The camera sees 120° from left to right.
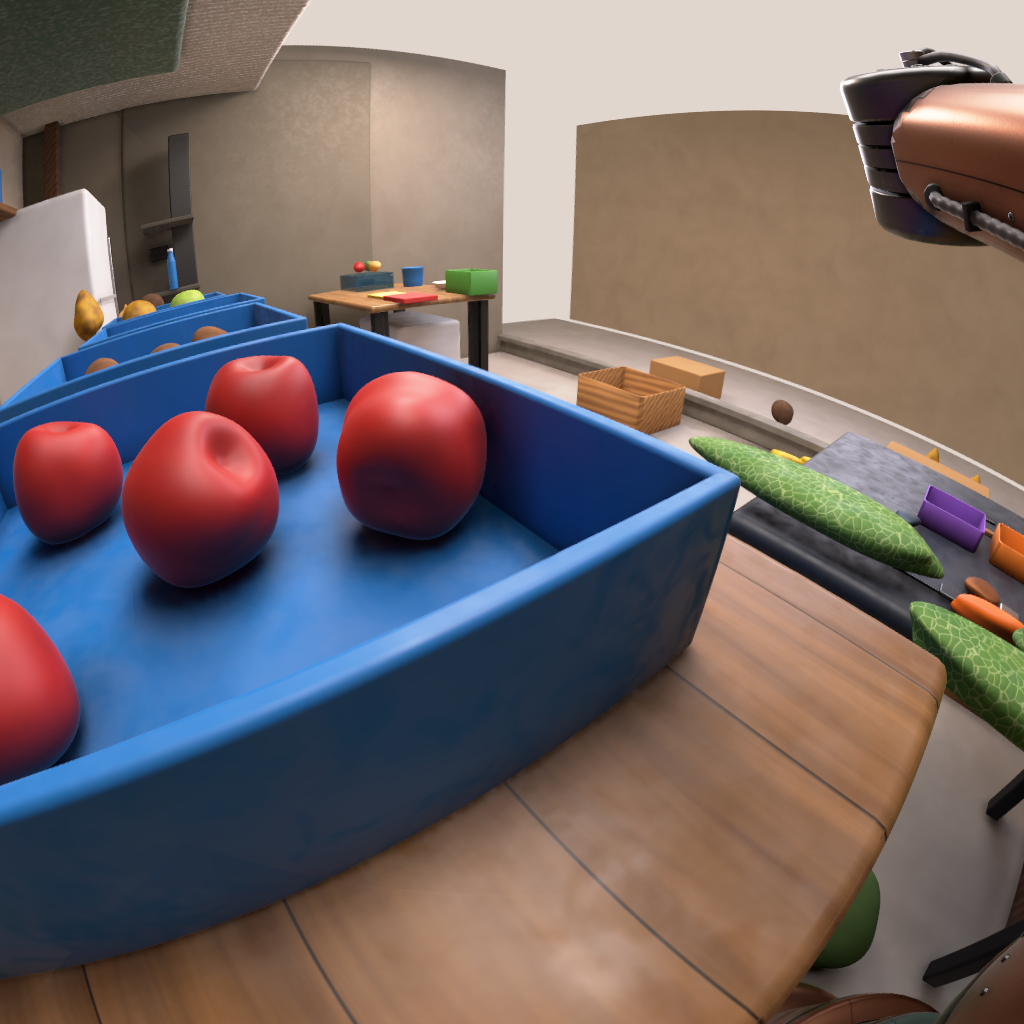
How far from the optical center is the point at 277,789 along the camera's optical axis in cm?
12.7

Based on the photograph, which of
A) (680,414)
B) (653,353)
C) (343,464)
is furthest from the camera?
(653,353)

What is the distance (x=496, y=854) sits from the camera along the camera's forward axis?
7.54 inches

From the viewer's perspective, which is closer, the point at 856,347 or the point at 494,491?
the point at 494,491

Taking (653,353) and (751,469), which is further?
(653,353)

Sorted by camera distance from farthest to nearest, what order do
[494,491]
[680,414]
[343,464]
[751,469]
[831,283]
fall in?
[831,283], [680,414], [751,469], [494,491], [343,464]

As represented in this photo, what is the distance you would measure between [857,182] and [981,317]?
1635 millimetres

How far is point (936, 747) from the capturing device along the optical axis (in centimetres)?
95.3

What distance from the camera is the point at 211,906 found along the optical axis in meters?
0.129

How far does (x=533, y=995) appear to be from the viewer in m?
0.131

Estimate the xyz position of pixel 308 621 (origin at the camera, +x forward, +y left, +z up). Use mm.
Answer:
(303, 137, -74)

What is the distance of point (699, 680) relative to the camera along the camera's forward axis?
28.3 cm

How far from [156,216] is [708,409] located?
13.153 feet

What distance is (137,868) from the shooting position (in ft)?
0.327

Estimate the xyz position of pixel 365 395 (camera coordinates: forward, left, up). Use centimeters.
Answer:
(36.2, 11.5, 9.1)

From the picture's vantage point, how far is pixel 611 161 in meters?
4.932

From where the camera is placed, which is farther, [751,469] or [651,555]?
[751,469]

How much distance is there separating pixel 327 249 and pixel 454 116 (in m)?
1.635

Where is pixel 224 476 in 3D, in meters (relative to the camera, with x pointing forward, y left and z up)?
(0.285, 0.191, 0.024)

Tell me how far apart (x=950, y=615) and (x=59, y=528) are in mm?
902

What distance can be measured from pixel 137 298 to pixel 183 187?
0.828m

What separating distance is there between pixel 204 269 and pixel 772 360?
16.970ft

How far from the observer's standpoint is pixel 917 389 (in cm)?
323.2
